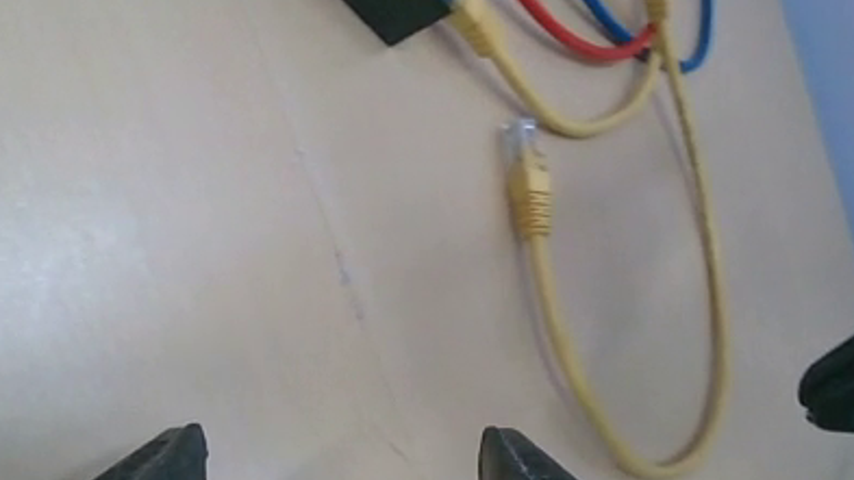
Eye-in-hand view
Query: fingertips to the yellow plug seen at (531, 183), forward component along the gripper's pointing direction only, in centimetres? Round it. Just the number.
Result: 15
Query: Please check if the fingers are aligned to the yellow plug seen at (531, 183) within 5.1 centimetres.
Result: nope
